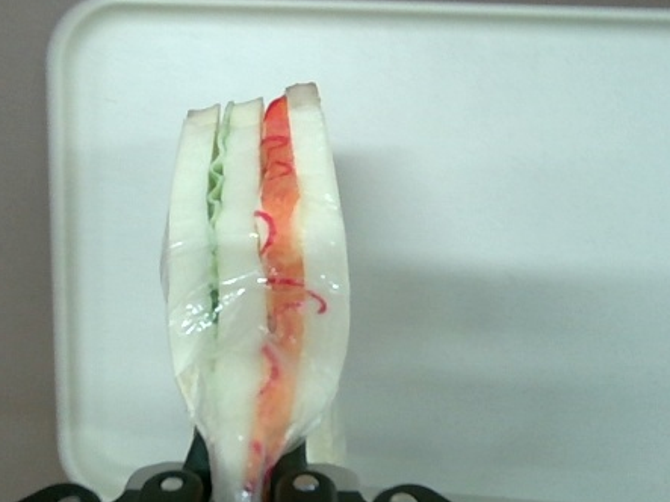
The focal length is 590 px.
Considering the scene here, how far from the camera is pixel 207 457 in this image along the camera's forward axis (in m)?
0.128

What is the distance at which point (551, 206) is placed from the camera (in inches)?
11.56

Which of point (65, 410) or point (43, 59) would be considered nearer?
point (43, 59)

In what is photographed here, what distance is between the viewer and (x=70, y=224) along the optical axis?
11.86 inches

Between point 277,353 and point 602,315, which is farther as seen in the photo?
point 602,315

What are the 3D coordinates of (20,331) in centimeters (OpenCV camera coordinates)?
(-17.4, 4.5, 31.4)

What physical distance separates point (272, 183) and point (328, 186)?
0.050ft

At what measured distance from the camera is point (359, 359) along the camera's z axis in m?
0.309

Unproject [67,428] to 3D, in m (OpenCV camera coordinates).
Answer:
(-0.150, 0.100, 0.319)

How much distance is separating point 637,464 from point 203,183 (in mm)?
281

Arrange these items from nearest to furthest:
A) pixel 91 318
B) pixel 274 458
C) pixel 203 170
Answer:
pixel 274 458
pixel 203 170
pixel 91 318

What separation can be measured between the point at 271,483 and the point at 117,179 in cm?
21.6

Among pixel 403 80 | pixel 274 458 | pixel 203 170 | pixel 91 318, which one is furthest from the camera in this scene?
pixel 91 318

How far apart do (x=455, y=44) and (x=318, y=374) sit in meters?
0.200

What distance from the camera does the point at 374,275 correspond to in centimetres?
30.2

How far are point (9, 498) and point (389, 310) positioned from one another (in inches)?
9.74

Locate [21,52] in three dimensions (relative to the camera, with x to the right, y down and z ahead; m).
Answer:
(-0.160, -0.102, 0.289)

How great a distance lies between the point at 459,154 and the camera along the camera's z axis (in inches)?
11.44

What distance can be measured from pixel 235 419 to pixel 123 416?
0.214 m

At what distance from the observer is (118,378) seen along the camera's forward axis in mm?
314

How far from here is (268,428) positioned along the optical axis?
134 mm

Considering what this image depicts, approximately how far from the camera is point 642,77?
0.928ft

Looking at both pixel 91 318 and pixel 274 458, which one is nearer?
pixel 274 458
